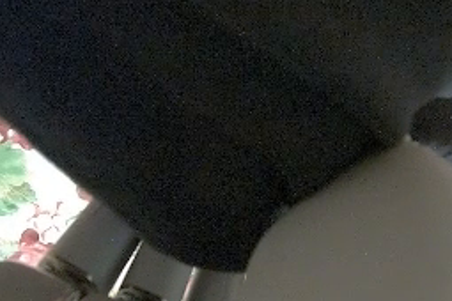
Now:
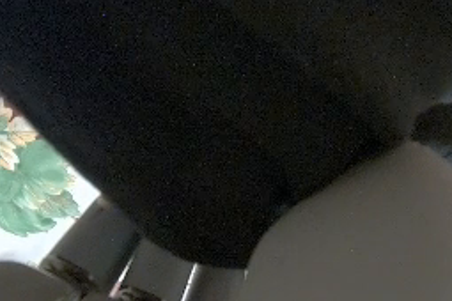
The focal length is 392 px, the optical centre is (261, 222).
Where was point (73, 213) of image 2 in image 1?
[32, 200]
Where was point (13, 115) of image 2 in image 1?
out of view
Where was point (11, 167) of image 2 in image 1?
out of view
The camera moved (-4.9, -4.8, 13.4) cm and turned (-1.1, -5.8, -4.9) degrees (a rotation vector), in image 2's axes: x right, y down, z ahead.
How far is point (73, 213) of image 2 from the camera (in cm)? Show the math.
In image 1: (32, 200)
Lens distortion: small
Without the rotation = (32, 200) rotated by (1.1, 5.8, 4.9) degrees = (85, 177)
Parallax in y = 177 - 213 = -36 px
Pixels from centre = 177 - 222 = -45 px
Depth = (focal length * move down - pixels from centre * move ahead) / parallax = (392 * (-4.8) - (-45) * 13.4) / (-36) = (-1881.6 - (-603)) / (-36) = -1278.6 / (-36) = 35.5 cm
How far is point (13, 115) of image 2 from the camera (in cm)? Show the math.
In image 1: out of view, so can't triangulate
Depth by eye: about 31.0 cm
